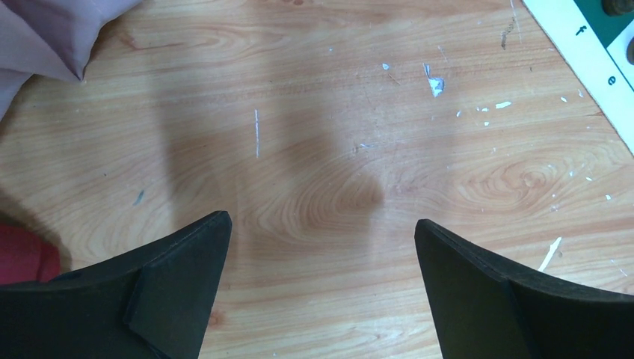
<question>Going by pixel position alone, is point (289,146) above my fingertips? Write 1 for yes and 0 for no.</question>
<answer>1</answer>
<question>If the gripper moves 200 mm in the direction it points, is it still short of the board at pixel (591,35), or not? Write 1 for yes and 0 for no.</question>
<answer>0</answer>
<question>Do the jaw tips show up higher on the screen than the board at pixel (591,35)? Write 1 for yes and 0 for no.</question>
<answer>0</answer>
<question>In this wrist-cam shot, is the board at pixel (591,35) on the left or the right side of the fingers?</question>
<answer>Right</answer>
